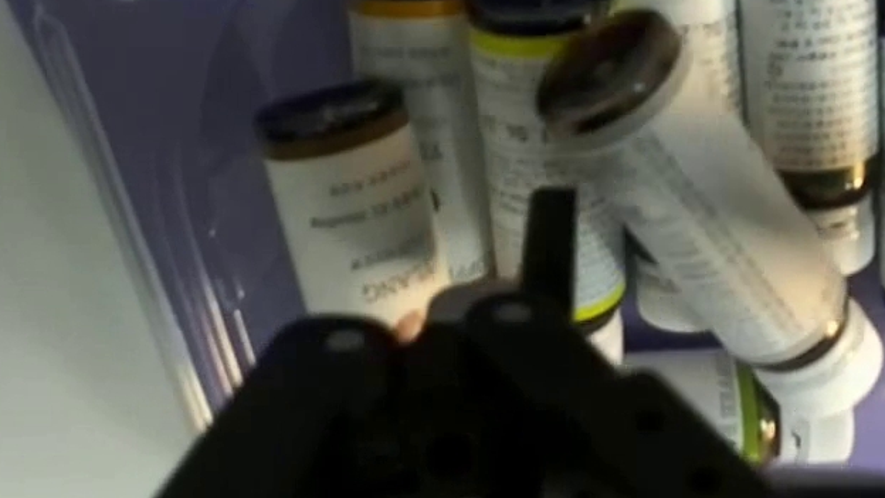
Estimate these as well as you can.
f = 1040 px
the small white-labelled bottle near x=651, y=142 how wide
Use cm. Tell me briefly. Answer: About 2.3 cm, judging by the image.
